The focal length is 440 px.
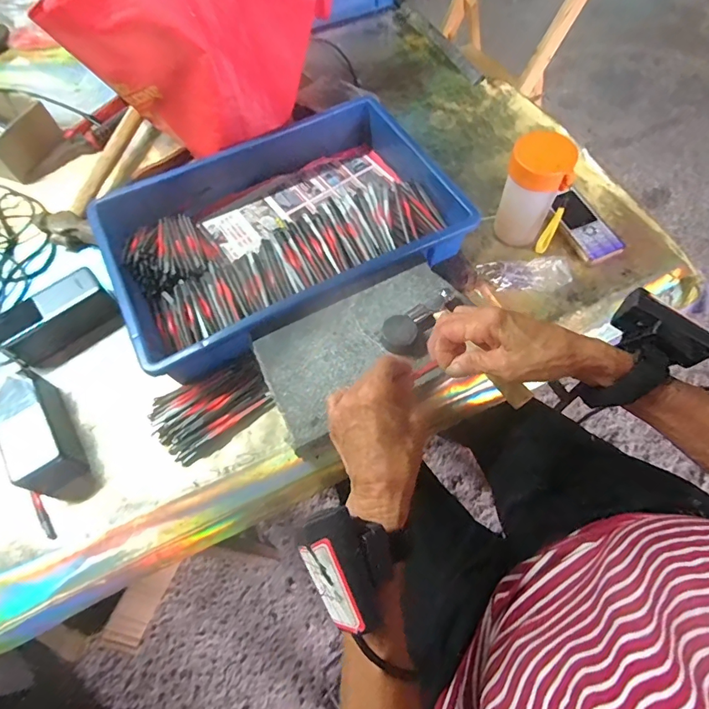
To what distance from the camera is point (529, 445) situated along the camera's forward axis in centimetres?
55.0

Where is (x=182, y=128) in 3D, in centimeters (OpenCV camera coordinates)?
(-25.2, -33.1, 64.8)

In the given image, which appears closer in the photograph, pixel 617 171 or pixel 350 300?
pixel 350 300

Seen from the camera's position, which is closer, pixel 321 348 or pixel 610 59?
pixel 321 348

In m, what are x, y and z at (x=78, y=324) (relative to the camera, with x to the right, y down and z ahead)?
(-0.341, -0.037, 0.547)

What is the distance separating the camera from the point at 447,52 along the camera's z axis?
31.20 inches

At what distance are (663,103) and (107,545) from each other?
1.97 meters

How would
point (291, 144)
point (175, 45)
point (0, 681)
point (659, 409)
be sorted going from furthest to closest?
point (0, 681) > point (291, 144) > point (175, 45) > point (659, 409)

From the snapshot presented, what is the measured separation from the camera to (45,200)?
0.68m

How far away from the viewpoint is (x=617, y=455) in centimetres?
50.3

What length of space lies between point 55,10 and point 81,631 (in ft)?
2.93

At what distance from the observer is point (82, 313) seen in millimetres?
543

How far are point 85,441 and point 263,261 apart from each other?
294 mm

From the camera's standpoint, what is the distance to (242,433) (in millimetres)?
502

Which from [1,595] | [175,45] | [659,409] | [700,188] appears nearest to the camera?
[659,409]

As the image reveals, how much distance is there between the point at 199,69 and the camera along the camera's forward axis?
552mm

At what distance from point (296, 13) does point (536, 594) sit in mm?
742

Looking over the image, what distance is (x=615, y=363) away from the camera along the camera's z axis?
1.070ft

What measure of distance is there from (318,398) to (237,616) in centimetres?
66.9

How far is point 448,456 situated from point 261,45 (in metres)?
0.84

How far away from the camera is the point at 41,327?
52.5 cm

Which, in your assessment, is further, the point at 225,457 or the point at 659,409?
the point at 225,457

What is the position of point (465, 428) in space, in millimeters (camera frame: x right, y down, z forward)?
(145, 97, 578)
